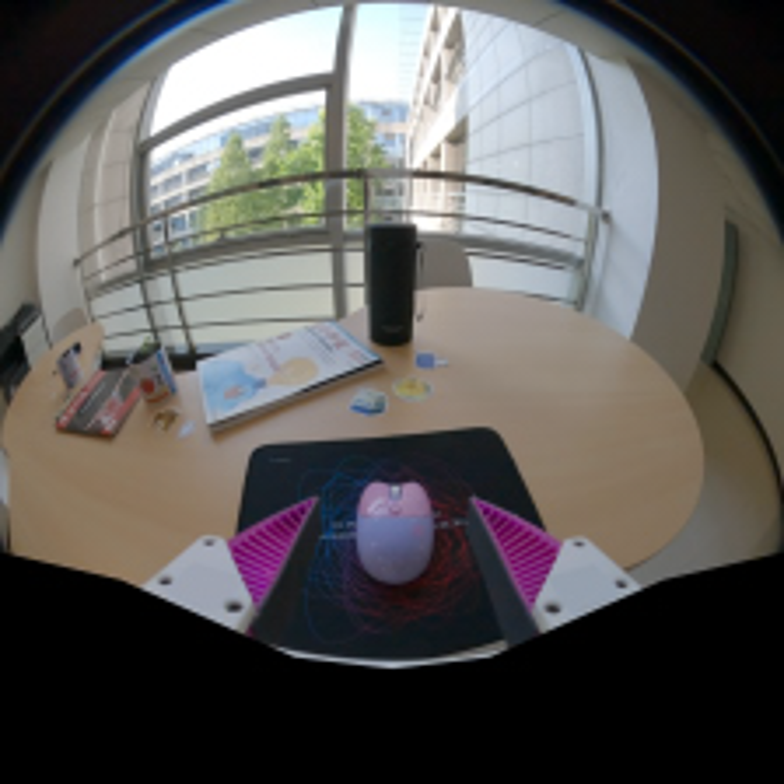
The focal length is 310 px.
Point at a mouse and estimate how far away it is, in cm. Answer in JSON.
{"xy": [397, 533], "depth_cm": 22.0}
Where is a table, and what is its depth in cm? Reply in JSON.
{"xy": [579, 404], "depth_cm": 41.9}
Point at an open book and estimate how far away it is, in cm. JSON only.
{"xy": [281, 369], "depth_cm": 45.8}
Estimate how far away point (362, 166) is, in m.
1.307
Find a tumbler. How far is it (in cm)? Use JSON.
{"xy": [393, 281], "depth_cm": 47.2}
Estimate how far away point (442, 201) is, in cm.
137.6
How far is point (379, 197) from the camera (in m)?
1.334
